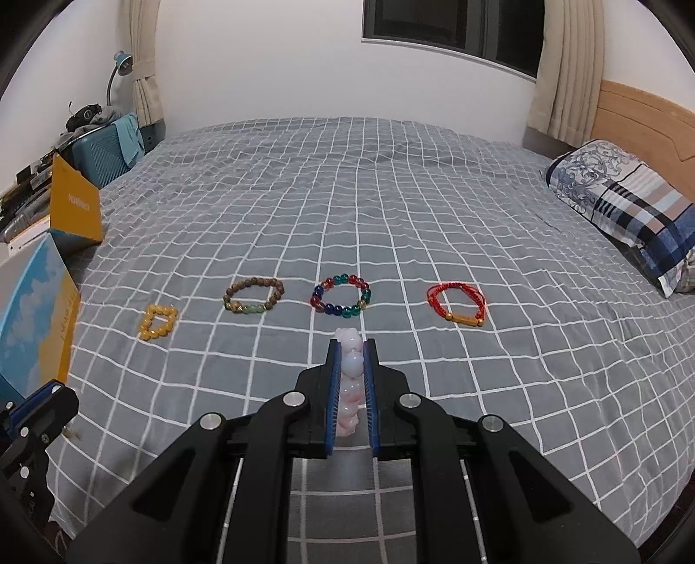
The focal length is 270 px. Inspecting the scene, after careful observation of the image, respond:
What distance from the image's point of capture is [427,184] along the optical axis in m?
0.62

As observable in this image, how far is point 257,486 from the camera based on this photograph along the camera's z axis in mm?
42

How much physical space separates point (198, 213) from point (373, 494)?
52.7 centimetres

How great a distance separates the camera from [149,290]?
26.9 centimetres

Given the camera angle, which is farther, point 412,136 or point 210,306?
point 412,136

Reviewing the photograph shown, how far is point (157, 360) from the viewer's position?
207mm

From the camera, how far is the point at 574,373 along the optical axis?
0.694 ft

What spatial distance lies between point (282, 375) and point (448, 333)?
163mm

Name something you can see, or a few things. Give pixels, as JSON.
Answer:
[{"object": "pale pink bead bracelet", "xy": [351, 382]}]

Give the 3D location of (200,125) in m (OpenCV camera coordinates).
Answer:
(-0.725, -0.741, 0.946)

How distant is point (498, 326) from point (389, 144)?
72.7 cm

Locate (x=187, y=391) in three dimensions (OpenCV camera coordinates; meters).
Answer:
(-0.148, 0.096, 0.188)

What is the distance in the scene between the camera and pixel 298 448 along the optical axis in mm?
62

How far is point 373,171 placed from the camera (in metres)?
0.68

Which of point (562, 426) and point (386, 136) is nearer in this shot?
point (562, 426)

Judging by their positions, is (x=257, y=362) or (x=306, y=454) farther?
(x=257, y=362)

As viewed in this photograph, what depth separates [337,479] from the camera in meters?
0.15

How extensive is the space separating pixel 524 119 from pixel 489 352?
4.068ft
